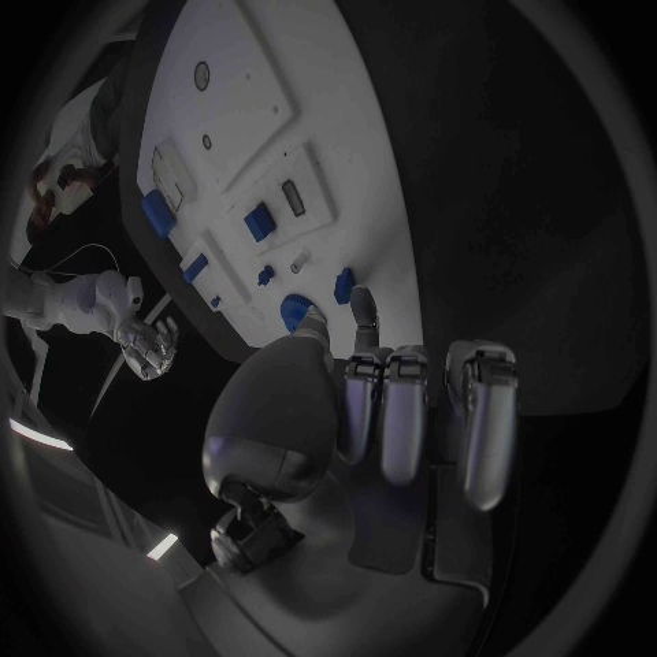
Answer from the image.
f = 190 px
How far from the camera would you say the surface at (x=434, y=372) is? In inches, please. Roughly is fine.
The surface at (x=434, y=372) sits about 8 in away.
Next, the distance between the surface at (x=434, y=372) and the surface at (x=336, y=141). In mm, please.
That's roughly 225 mm.
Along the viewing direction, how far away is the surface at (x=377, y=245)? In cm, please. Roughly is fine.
The surface at (x=377, y=245) sits about 14 cm away.
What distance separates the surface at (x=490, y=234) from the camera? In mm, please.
Close to 95 mm.
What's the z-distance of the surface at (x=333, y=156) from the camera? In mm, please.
I'd say 106 mm.
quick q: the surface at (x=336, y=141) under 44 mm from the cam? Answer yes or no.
No.
